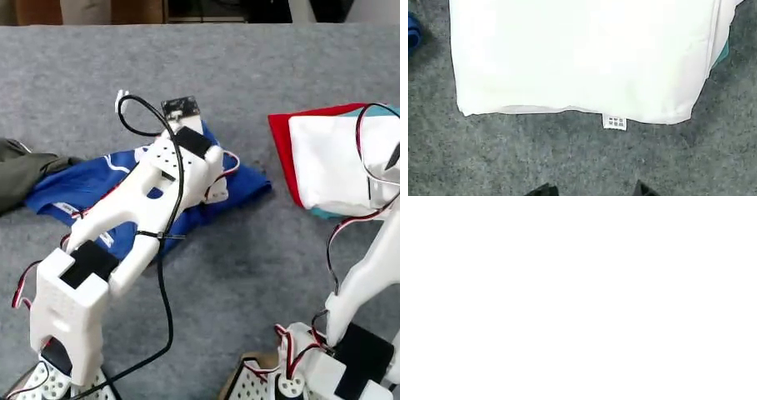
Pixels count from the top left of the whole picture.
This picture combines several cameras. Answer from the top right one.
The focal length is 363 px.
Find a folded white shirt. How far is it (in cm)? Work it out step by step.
Position in the image: (586, 39)
Edge pixels: (451, 44), (727, 44)
Apparent size = 727 - 451 = 276 px
Real size ≈ 16.1 cm
Depth = focal length × real size / apparent size = 363 × 16.1 / 276 = 21.2 cm
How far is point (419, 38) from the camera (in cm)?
24.1
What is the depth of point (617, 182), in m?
0.28
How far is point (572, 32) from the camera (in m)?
0.20
